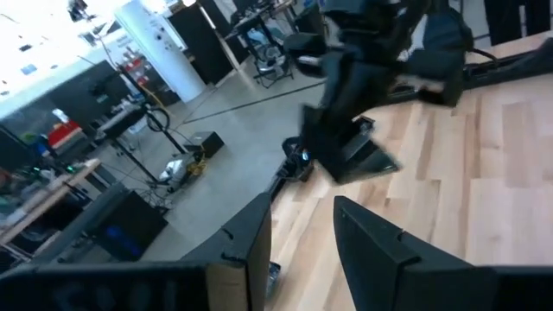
Q: Is pixel 505,30 more in the foreground than pixel 41,143? (Y/N)
A: Y
Q: Is pixel 34,210 more in the foreground than pixel 188,136? (Y/N)
A: Y
Q: Is pixel 73,34 more in the foreground than pixel 186,182? (Y/N)
A: N
Q: Depth reading at pixel 89,13? In feet, please. Leave out the unit.
A: 14.4
Q: I need the actual distance from pixel 186,182 to pixel 73,34, not the on-screen one. In feet, please. Leave out the unit.
A: 10.3
